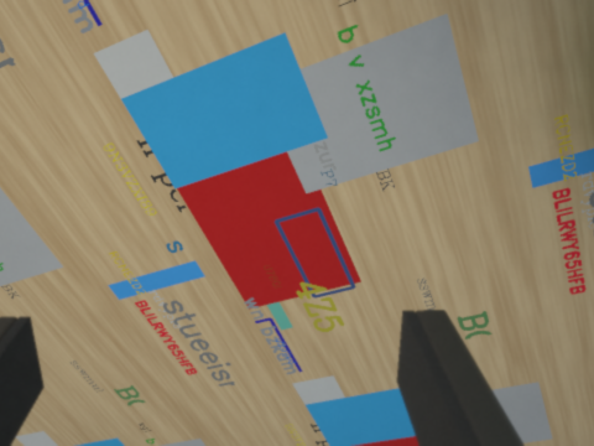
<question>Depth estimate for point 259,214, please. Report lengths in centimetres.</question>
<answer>29.7 cm.</answer>
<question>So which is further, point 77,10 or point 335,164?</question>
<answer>Point 335,164.</answer>
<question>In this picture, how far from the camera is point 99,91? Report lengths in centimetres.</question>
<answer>26.0 cm.</answer>
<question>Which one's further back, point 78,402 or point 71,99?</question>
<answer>Point 78,402.</answer>
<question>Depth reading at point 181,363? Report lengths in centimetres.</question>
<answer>37.2 cm.</answer>
